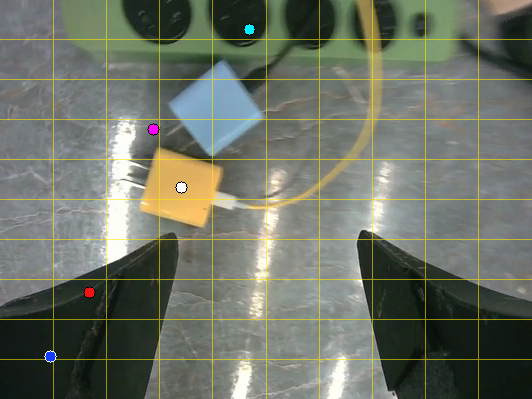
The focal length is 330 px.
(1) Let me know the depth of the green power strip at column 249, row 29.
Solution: around 7.5 in
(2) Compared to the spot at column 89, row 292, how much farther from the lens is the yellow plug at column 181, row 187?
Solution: around 4.7 in
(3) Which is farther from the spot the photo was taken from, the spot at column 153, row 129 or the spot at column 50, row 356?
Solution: the spot at column 153, row 129
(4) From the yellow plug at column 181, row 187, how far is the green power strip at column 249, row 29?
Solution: around 4.0 in
